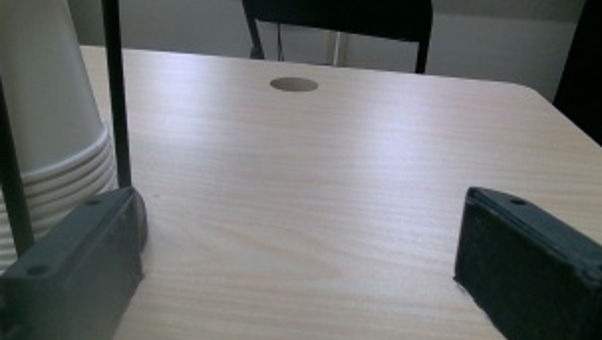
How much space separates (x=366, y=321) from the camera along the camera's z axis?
0.571 feet

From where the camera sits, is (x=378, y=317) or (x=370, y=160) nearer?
(x=378, y=317)

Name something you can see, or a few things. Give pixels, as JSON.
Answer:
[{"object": "black wire holder", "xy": [0, 108]}]

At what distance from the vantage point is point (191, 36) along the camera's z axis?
1505mm

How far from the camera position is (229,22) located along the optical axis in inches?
57.55

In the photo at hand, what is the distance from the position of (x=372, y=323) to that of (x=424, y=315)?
23 millimetres

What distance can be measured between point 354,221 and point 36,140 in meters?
0.16

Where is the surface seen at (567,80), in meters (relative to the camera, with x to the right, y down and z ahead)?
(0.695, -0.234, 1.205)

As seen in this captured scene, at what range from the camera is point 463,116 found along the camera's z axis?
0.40 metres

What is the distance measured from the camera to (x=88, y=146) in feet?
0.54

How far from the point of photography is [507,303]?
0.09 meters

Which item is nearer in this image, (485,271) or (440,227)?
(485,271)

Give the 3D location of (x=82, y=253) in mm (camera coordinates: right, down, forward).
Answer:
(-37, 14, 69)

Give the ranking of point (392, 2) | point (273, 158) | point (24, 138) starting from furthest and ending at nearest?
point (392, 2) → point (273, 158) → point (24, 138)

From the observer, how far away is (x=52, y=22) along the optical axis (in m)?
0.14

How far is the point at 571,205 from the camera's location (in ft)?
0.88

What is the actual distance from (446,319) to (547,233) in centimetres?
11.1

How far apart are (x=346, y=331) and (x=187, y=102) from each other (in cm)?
27.0
